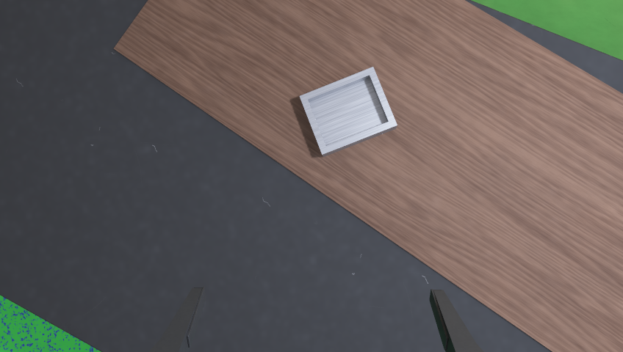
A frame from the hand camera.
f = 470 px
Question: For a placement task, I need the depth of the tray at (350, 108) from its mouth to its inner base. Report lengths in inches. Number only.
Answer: 0.5

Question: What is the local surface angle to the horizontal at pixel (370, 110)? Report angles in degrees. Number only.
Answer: 0

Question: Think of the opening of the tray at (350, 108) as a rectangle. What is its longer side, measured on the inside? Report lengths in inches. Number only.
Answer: 2.8

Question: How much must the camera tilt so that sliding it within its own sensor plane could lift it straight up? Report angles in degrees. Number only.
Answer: 82

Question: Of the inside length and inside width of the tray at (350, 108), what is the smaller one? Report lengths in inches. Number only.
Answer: 2.1

